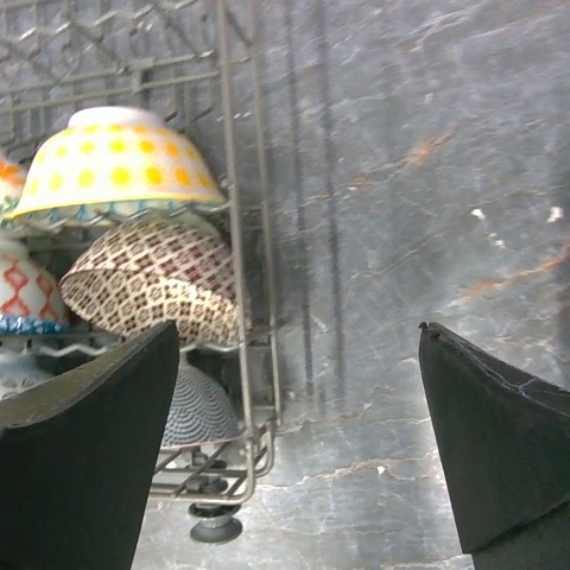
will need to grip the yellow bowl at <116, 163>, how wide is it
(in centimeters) 5.8 centimeters
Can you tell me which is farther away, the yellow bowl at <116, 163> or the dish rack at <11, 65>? the dish rack
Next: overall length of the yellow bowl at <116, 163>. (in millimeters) 89 millimeters
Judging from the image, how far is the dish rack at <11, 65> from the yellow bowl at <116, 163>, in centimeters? 24.3 centimeters
